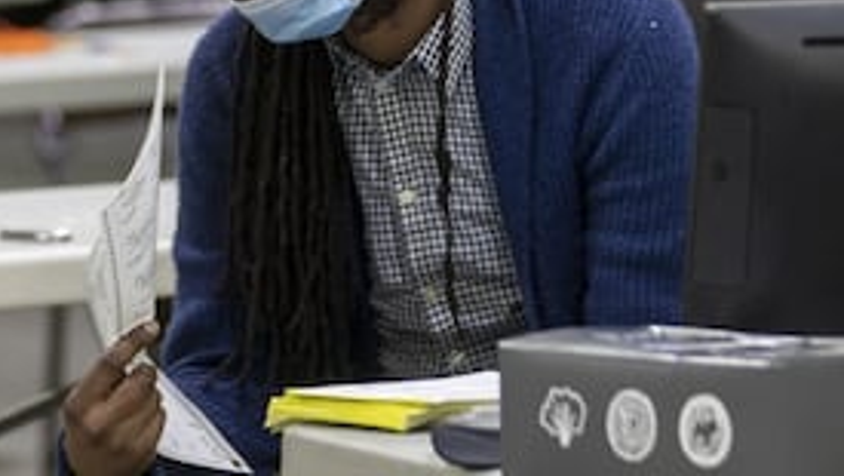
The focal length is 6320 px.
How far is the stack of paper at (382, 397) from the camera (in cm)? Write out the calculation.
Endpoints: (266, 418), (499, 397)
Physical size ≈ 17.1 cm
Size in pixels = √((499 - 266)² + (418 - 397)²) = 234 px
Depth = focal length × physical size / size in pixels = 6320 × 17.1 / 234 = 461.8 cm
